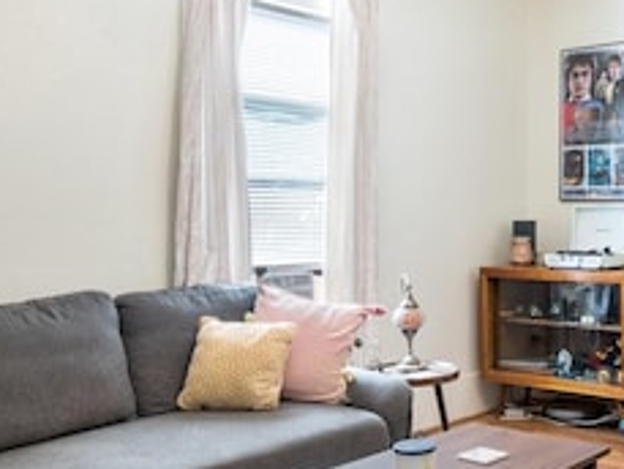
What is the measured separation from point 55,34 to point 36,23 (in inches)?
2.9

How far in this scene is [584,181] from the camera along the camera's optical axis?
4.77m

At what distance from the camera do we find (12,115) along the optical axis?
3.21 metres

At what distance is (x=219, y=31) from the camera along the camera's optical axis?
142 inches

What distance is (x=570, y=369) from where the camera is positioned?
178 inches

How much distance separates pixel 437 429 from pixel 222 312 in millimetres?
1618

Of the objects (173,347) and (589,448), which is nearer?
(589,448)

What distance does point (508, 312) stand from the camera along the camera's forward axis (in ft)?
15.9

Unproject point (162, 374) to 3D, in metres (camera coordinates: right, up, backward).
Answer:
(-0.50, -0.49, -3.19)

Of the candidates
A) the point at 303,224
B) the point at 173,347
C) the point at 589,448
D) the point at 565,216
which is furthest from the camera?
the point at 565,216

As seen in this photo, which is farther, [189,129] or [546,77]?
[546,77]

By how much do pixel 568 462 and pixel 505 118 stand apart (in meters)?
2.97

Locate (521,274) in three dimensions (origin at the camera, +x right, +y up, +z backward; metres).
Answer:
(1.17, -0.22, -4.60)

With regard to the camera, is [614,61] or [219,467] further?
[614,61]

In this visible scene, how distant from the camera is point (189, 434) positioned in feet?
9.35

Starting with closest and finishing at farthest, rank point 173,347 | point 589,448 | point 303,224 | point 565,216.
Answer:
point 589,448 → point 173,347 → point 303,224 → point 565,216

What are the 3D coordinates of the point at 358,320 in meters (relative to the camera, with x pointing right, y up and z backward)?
(0.20, -0.33, -3.35)

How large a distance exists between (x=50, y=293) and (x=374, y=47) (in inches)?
73.3

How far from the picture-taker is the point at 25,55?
3.23 meters

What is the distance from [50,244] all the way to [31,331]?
437 millimetres

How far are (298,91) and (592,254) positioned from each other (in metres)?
1.81

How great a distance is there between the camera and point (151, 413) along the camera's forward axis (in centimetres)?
314

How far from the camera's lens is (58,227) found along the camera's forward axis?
10.9 feet
